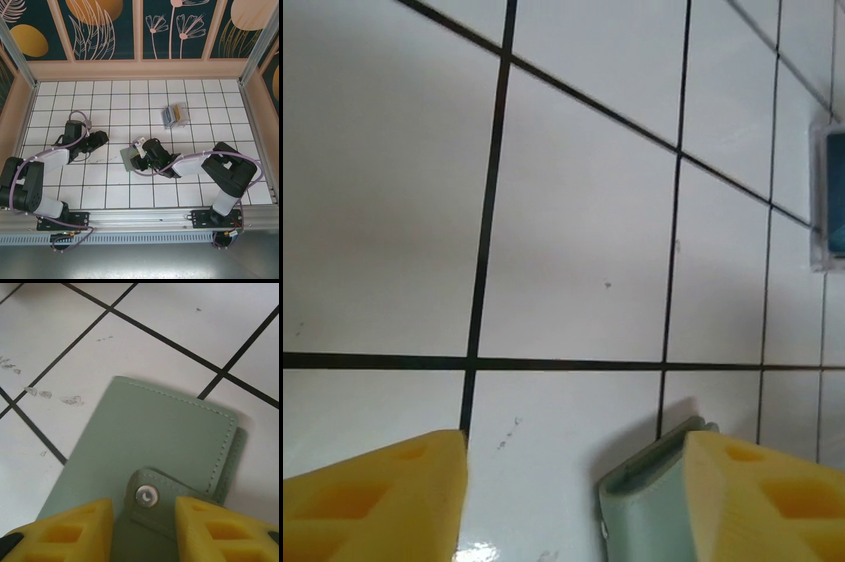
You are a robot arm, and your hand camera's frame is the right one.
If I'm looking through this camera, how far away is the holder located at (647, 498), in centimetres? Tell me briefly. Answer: Along the camera's viewing axis, the holder located at (647, 498) is 17.5 centimetres out.
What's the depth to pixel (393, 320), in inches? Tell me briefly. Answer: From the viewpoint of this photo, pixel (393, 320) is 4.9 inches away.
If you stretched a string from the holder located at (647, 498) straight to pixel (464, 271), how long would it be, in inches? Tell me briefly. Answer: The actual distance between the holder located at (647, 498) and pixel (464, 271) is close to 4.4 inches.
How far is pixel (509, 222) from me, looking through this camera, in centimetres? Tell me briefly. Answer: From the viewpoint of this photo, pixel (509, 222) is 15.2 centimetres away.
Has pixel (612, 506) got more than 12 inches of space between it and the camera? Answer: no
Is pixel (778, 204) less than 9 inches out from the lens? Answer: no
